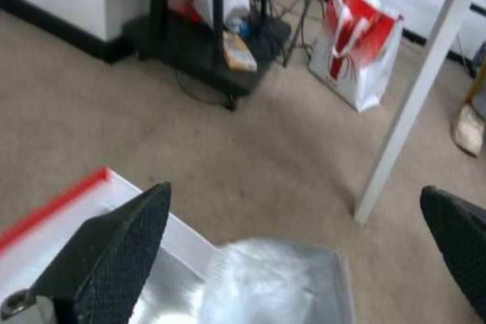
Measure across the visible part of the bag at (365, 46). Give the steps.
True span ≈ 30.9 cm
Opposite edges: (320, 31), (395, 56)
Apparent span = √((395 - 320)² + (56 - 31)²) = 79 px
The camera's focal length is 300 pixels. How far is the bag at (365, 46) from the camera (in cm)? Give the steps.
Distance from the camera = focal length · true span / apparent span = 300 · 30.9 / 79 = 117.3 cm
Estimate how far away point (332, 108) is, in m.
1.167
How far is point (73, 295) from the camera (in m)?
0.066
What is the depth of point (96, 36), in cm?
87.9
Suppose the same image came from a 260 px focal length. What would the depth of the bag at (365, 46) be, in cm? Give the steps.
Distance from the camera = focal length · true span / apparent span = 260 · 30.9 / 79 = 101.7 cm
